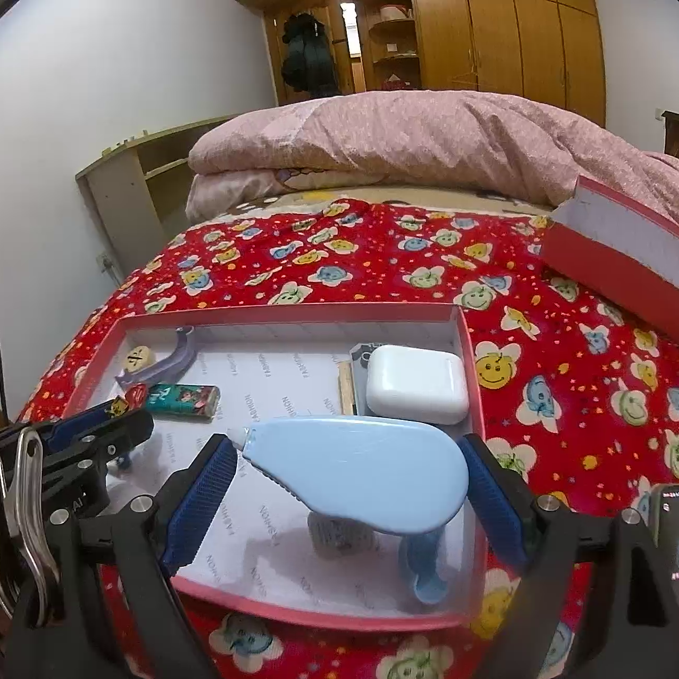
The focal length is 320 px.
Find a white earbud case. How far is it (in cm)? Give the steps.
Position in the image: (417, 384)
Edges: (366, 379), (468, 391)
Span in the image = √((468 − 366)² + (391 − 379)²) = 103 px
Physical span ≈ 5.3 cm
Distance from the camera = focal length × physical span / span in the image = 320 × 5.3 / 103 = 16.5 cm
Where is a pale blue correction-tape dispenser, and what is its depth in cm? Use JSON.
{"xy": [362, 467], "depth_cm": 9.6}
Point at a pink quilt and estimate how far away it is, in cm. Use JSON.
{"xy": [425, 136], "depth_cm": 50.8}
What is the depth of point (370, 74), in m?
2.156
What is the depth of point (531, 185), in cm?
47.4
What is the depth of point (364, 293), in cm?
27.2
